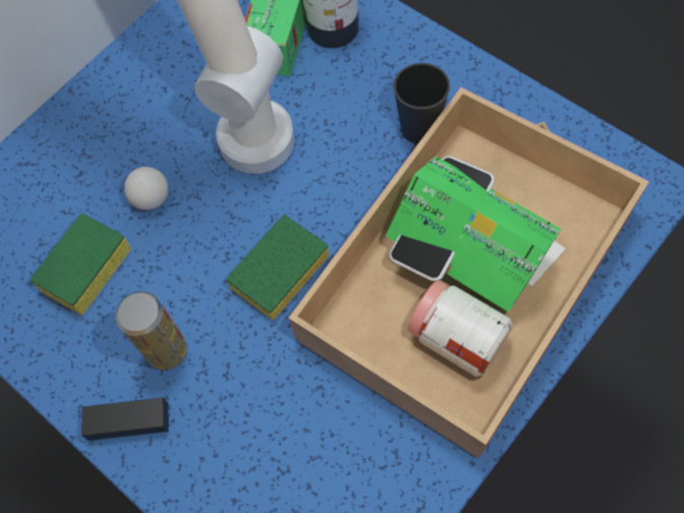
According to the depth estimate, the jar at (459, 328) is 37.6 inches from the camera.
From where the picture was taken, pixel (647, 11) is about 91.3 inches away.
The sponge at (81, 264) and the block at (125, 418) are 8.3 inches apart.
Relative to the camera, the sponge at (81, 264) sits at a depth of 41.7 inches.
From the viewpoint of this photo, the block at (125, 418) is 38.7 inches away.
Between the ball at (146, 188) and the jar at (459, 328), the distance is 17.3 inches.
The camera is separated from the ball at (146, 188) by 42.7 inches.
